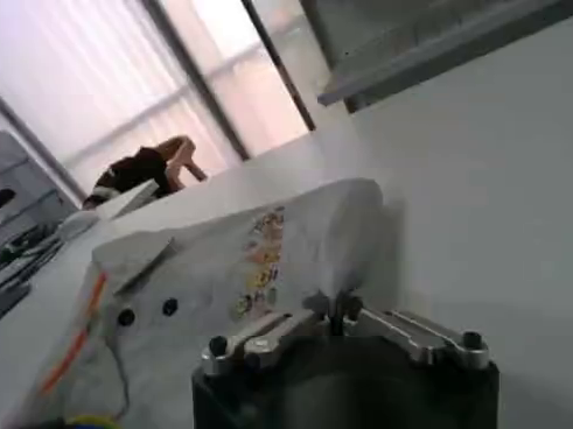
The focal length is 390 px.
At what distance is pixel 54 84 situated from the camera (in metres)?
2.182

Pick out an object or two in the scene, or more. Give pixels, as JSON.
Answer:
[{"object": "shirt", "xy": [214, 280]}]

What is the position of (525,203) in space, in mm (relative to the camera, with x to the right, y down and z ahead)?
(144, -7, 219)

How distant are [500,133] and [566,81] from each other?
85mm

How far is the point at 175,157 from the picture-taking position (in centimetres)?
164.4

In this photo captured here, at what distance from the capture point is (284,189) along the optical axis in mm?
457

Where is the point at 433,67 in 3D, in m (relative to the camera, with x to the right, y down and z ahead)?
(0.499, -0.499, 1.271)

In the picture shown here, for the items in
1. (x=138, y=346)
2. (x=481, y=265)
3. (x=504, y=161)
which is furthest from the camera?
(x=138, y=346)

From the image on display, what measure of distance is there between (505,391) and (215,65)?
1874 mm

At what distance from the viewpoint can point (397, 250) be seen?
25.1cm

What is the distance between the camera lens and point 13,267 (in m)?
0.980

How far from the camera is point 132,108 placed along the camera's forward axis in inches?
83.64

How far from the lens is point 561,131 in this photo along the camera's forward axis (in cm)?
25.9

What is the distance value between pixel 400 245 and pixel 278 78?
1.609 m

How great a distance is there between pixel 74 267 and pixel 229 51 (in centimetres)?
133.7

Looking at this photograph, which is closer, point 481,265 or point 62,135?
point 481,265

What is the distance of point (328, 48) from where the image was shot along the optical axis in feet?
4.548

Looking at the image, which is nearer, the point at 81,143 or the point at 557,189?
the point at 557,189
